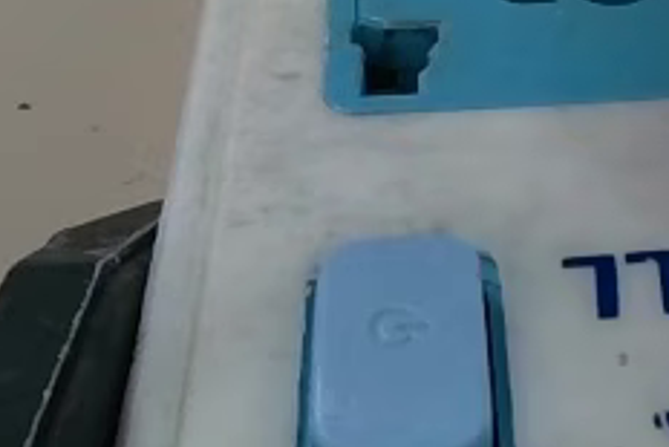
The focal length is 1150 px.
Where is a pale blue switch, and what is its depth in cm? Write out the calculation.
Position in the image: (393, 364)
Edges: (310, 374), (488, 364)
Apparent size = sqrt((488 - 310)^2 + (374 - 364)^2) = 178 px
Actual size ≈ 1.0 cm
Depth = focal length * actual size / apparent size = 1150 * 1.0 / 178 = 6.5 cm
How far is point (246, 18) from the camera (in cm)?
9.6
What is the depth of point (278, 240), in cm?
7.6
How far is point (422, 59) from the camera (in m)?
0.094
